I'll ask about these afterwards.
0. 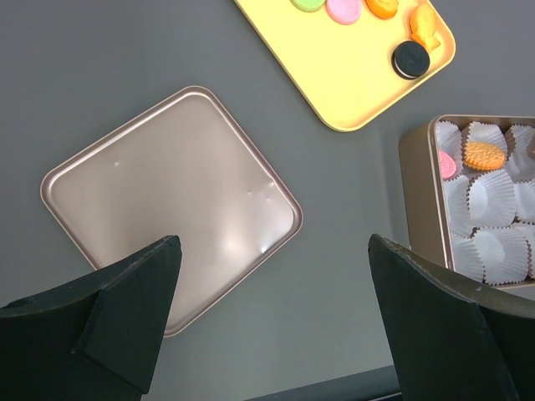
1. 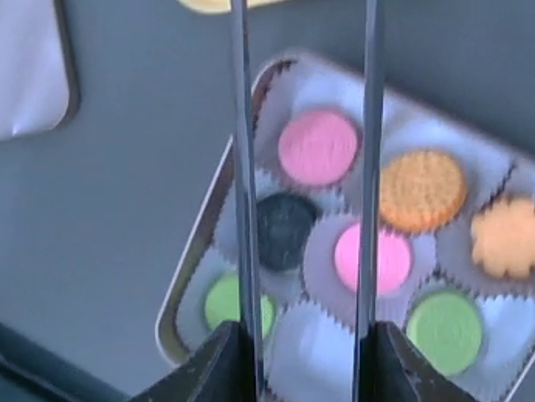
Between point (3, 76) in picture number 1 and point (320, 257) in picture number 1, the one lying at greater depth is point (3, 76) in picture number 1.
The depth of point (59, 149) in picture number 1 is 42.5 cm.
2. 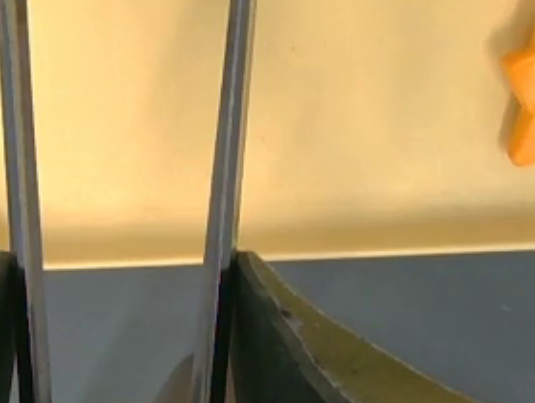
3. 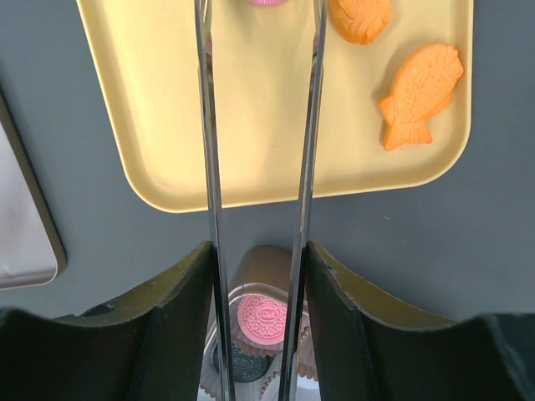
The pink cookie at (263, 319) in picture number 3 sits 23.7 cm from the camera.
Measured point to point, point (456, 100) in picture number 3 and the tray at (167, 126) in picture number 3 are 18.2 cm apart.
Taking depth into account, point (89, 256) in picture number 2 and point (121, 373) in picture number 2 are 4.9 cm apart.
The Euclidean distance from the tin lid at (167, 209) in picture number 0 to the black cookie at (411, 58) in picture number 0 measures 33.2 cm.
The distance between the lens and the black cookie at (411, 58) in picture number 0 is 38.9 cm.
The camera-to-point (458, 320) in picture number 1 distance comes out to 31.8 cm.
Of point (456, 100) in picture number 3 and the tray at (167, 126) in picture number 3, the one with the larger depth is the tray at (167, 126) in picture number 3.
